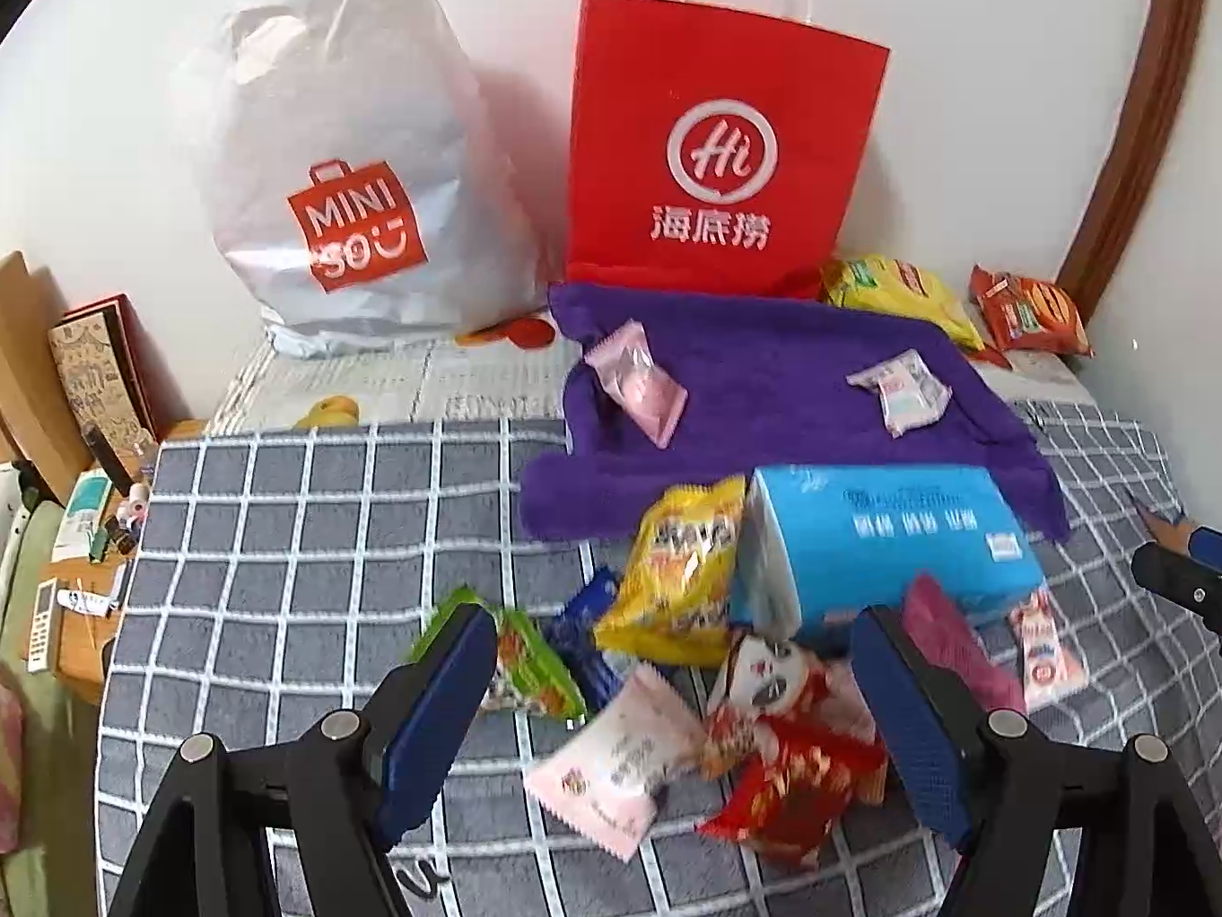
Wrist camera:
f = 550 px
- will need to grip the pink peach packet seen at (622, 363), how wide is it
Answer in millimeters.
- Approximately 36 mm.
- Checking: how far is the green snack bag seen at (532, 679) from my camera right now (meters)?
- Approximately 0.209 m.
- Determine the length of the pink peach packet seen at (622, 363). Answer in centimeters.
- Approximately 7.7 cm.
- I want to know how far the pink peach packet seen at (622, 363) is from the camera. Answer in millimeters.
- Approximately 344 mm.
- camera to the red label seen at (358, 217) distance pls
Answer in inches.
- Approximately 12.3 in.
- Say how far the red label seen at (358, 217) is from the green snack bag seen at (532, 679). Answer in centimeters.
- Approximately 32.5 cm.
